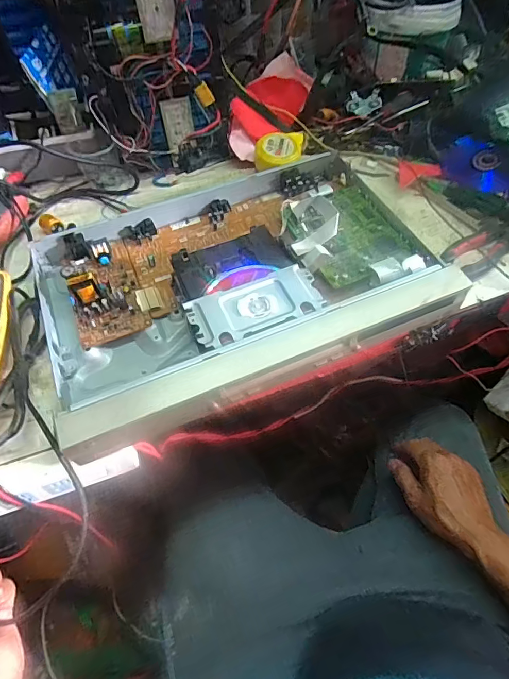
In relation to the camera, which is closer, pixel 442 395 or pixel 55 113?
pixel 55 113

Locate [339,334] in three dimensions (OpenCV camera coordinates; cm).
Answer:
(8.2, -0.5, 39.7)

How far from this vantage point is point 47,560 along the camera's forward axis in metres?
0.670

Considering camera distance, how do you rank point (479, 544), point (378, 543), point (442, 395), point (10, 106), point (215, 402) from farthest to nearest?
point (442, 395) > point (10, 106) > point (378, 543) > point (479, 544) > point (215, 402)

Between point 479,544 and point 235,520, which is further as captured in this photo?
point 235,520

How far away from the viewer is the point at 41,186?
0.619 m

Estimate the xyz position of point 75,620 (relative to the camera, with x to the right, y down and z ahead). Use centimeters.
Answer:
(-28.5, 44.6, 65.7)

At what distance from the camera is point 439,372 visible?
2.298 feet

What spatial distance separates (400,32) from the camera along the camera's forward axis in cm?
58.8

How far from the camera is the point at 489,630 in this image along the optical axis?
376 mm

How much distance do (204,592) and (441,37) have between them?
836mm

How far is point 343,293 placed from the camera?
44.5 centimetres

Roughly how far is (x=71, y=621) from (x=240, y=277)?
0.617 meters

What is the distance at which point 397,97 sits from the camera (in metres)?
0.612

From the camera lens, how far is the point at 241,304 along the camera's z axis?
0.422 meters

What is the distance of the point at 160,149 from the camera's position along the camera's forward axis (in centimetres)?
59.3

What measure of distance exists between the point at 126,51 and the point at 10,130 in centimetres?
22.0

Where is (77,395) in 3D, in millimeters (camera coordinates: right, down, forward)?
(-179, 57, 416)

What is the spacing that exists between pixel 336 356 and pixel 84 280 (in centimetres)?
27.8

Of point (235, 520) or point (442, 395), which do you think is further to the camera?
point (442, 395)

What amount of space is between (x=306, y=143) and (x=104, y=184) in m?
0.310

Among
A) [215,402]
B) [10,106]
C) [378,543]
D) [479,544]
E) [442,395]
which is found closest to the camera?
[215,402]

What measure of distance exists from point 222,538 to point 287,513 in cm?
9.5
